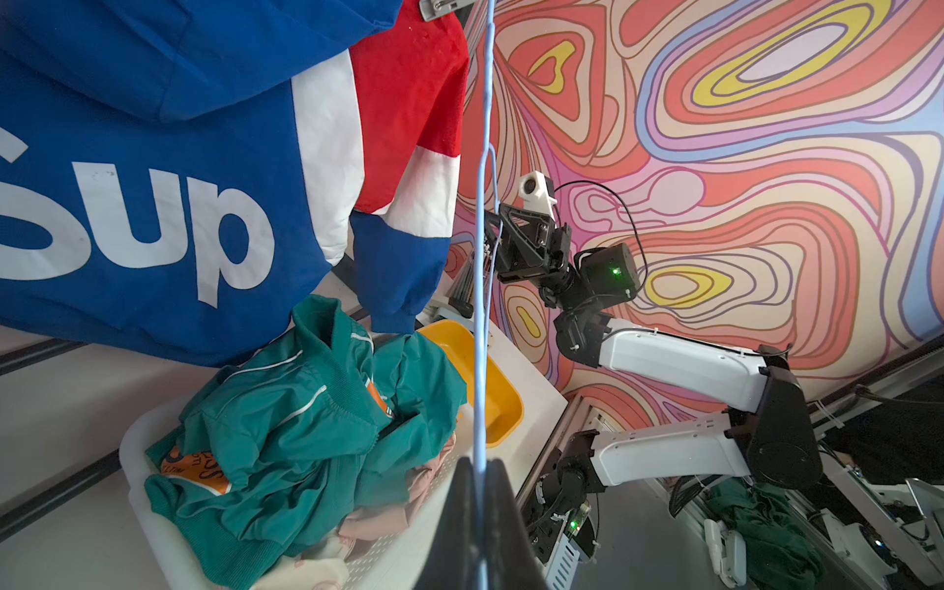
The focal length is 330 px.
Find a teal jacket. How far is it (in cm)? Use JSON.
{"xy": [296, 445], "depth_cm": 31.1}
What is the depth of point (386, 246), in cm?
38.3
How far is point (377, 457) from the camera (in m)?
0.369
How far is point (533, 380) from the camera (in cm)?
81.3
